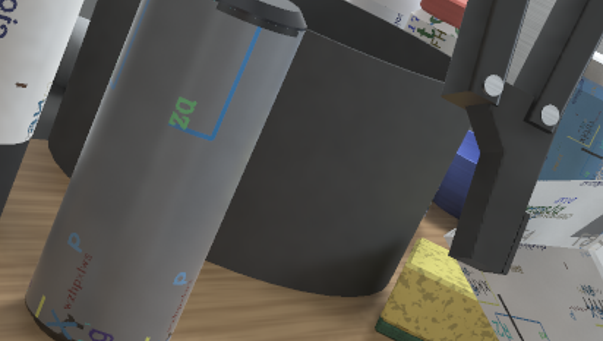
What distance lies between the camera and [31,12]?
16.87 inches

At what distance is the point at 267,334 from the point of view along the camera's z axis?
19.35 inches

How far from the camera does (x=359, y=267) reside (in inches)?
22.53

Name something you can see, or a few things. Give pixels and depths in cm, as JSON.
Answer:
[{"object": "can", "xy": [163, 160], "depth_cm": 38.5}]

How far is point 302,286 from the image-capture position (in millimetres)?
557

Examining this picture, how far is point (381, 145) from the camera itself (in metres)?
0.541

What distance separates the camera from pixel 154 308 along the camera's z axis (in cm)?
40.4

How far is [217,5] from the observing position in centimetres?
37.3

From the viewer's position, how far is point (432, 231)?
770 millimetres

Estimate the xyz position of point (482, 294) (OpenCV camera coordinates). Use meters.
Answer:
(0.045, 0.031, 0.295)
